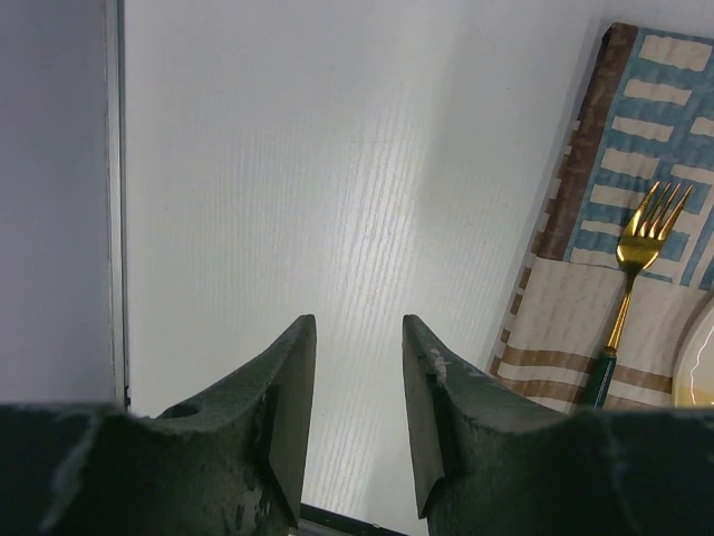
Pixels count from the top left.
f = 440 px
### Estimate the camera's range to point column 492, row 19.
approx. 0.239 m

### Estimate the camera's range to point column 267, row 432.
approx. 0.071 m

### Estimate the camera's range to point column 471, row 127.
approx. 0.259 m

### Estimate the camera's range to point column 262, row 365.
approx. 0.098 m

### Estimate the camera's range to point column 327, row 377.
approx. 0.335 m

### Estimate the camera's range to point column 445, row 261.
approx. 0.288 m

